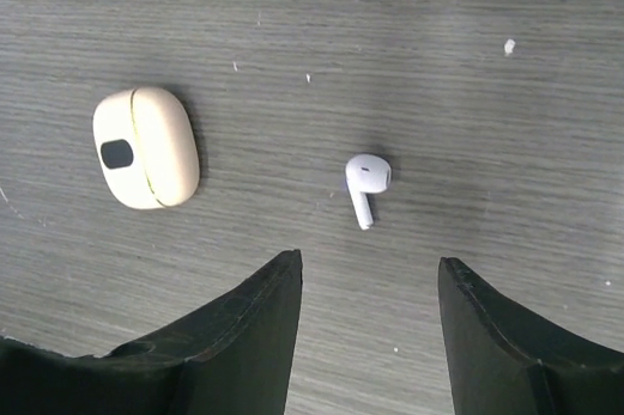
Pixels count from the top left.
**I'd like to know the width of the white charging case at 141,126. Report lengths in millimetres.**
Looks like 43 mm.

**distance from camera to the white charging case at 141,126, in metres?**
0.195 m or so.

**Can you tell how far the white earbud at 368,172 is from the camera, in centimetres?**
The camera is 18.3 cm from the white earbud at 368,172.

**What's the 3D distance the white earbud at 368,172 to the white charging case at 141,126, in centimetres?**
~9.8 cm

